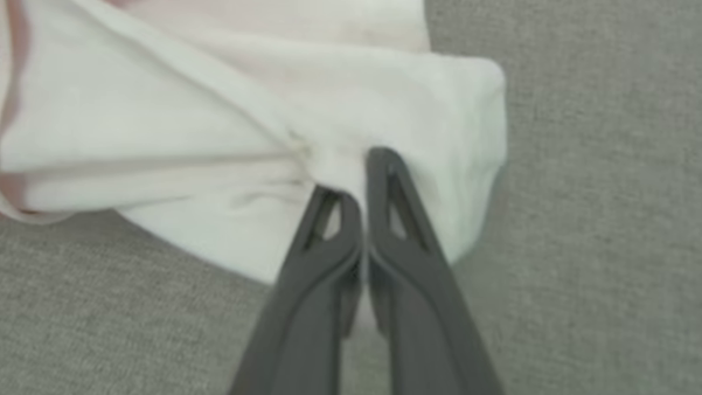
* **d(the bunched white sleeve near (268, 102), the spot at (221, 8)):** 4.7cm.
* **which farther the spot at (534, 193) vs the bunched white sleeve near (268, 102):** The spot at (534, 193).
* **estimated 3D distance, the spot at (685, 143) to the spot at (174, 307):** 17.3cm.
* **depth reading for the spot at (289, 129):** 13.2cm.
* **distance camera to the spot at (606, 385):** 16.2cm.
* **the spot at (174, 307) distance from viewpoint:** 16.3cm.
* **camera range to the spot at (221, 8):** 16.2cm.
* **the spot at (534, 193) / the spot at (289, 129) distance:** 8.8cm.
